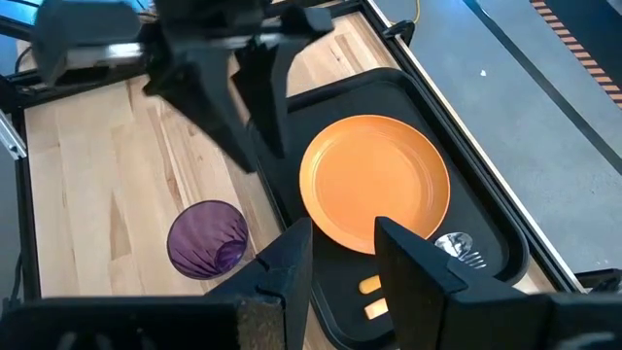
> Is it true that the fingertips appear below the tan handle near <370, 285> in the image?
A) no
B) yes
A
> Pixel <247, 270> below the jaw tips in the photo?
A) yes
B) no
A
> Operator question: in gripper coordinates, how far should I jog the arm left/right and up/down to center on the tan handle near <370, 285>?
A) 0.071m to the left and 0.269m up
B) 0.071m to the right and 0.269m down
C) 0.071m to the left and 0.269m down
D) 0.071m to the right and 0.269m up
B
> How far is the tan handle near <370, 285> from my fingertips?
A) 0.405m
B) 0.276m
A
